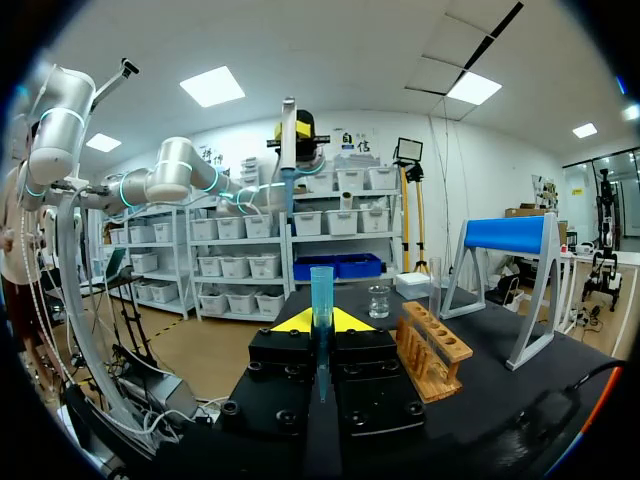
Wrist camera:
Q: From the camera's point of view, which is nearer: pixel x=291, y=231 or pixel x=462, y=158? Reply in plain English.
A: Pixel x=291, y=231, by the look of it.
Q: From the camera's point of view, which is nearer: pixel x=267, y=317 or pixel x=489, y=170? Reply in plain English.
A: Pixel x=267, y=317, by the look of it.
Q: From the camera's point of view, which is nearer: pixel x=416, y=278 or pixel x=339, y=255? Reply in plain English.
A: Pixel x=416, y=278, by the look of it.
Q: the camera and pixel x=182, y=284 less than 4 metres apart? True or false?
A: true
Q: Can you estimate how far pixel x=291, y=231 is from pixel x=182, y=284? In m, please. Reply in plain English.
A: About 1.69 metres apart.
